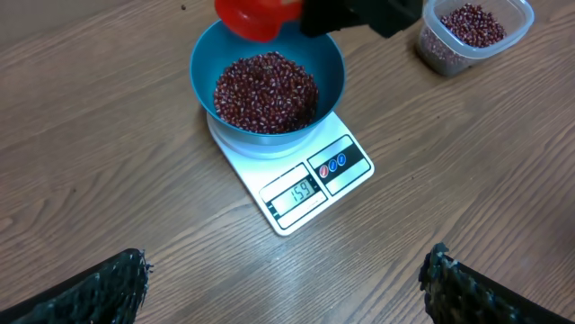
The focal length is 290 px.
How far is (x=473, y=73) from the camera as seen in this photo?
47.0 centimetres

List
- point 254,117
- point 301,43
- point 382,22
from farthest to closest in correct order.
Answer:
point 301,43
point 254,117
point 382,22

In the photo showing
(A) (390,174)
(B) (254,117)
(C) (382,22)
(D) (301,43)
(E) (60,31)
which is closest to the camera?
(C) (382,22)

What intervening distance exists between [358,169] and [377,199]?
0.153 ft

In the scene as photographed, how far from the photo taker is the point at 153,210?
34.4cm

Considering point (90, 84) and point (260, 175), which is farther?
point (90, 84)

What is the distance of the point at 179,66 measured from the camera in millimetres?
421

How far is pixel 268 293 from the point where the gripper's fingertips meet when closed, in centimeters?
25.5

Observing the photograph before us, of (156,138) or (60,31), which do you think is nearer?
(156,138)

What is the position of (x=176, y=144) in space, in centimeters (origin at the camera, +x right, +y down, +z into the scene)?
(-14.5, -2.4, 37.7)

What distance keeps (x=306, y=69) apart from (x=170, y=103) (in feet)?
0.625

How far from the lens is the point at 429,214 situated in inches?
14.82

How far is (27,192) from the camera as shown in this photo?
338mm

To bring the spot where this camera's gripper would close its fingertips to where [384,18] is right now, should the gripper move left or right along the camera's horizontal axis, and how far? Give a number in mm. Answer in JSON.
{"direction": "right", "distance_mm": 60}

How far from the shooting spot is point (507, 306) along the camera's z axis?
63 mm

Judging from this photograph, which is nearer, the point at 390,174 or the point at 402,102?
the point at 390,174

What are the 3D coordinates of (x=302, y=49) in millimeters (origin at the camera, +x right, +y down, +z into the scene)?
(17, -143, 366)

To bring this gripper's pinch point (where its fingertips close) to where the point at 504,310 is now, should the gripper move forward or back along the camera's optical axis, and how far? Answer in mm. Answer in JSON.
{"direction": "back", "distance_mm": 32}

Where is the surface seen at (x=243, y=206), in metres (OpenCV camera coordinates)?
(-0.054, 0.053, 0.356)

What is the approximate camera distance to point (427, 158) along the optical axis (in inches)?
15.97

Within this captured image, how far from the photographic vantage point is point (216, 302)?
316mm

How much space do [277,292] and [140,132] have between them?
263 millimetres

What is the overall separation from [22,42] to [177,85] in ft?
0.753

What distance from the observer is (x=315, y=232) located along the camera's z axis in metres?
0.354

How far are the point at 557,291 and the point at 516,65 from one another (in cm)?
35.1

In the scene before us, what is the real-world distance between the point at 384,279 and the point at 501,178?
229 mm

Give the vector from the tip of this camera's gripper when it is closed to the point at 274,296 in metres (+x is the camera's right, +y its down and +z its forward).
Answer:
(-0.015, 0.114, 0.228)
